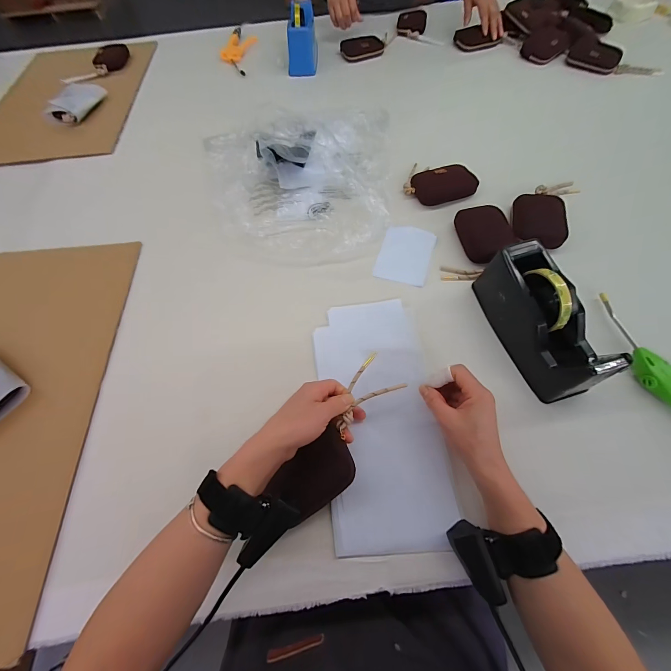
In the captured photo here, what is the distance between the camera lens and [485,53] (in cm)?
76.3

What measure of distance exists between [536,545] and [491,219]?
464mm

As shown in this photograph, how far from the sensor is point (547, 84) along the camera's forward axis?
28.55 inches

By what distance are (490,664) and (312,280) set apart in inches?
23.11

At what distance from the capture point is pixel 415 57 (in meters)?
0.785

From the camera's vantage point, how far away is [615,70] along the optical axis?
68.1 cm

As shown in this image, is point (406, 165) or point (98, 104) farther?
point (98, 104)

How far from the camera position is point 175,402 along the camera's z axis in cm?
45.8

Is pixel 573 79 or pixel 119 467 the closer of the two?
pixel 119 467

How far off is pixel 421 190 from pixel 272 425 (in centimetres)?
50.1

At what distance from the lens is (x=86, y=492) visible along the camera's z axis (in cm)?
37.7

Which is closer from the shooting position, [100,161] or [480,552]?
[480,552]

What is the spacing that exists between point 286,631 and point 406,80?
1.136 m

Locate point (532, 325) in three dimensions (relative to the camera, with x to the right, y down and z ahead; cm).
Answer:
(24.8, -1.2, 37.7)

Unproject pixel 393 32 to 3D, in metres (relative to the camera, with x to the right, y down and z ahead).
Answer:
(0.163, -0.850, 0.841)

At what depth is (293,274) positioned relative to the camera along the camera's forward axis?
53.3cm

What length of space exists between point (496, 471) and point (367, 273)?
343 millimetres

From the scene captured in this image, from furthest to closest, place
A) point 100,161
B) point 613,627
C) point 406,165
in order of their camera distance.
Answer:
point 100,161, point 406,165, point 613,627

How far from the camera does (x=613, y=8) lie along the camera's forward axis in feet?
2.606

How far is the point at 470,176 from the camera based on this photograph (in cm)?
55.1

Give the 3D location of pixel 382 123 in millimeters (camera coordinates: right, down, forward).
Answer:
(109, -486, 689)

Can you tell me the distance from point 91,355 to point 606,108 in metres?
1.127

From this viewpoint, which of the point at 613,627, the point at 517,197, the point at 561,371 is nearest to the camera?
the point at 613,627
